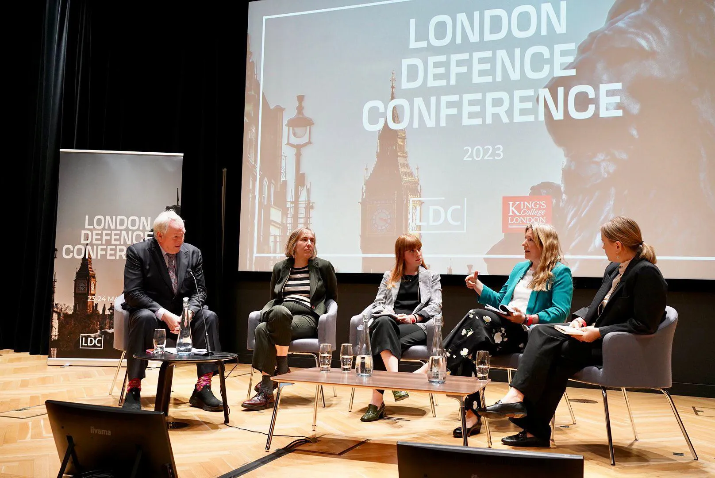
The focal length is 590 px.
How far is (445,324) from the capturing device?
521cm

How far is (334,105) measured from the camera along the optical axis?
18.3ft

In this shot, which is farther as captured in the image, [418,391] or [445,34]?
[445,34]

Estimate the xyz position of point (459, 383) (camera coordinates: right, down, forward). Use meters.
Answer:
(0.47, 0.66, 2.68)

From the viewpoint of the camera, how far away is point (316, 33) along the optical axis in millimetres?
5707

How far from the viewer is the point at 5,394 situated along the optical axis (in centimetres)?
399

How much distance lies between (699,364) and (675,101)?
203cm

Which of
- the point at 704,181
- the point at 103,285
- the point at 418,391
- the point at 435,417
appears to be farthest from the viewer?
the point at 103,285

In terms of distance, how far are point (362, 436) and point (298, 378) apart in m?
0.55

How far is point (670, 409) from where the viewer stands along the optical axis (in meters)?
4.03

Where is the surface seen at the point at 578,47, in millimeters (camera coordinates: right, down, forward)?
(1798, -1557, 4793)

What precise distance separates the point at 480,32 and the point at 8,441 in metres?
4.51

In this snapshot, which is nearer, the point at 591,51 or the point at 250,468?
the point at 250,468

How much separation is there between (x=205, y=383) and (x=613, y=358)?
7.70ft

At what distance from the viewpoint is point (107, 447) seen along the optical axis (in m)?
1.67

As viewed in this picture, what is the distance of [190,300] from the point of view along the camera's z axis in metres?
3.86

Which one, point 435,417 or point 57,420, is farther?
point 435,417

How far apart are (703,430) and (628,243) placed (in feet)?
4.43

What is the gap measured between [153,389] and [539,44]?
13.5 ft

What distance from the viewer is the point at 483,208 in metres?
5.02

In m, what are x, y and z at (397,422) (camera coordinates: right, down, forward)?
(0.23, 1.06, 3.42)

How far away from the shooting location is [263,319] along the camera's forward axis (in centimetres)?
395

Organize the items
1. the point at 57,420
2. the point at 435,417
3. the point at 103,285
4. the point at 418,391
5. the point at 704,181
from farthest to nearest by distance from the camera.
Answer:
the point at 103,285 > the point at 704,181 > the point at 435,417 > the point at 418,391 > the point at 57,420
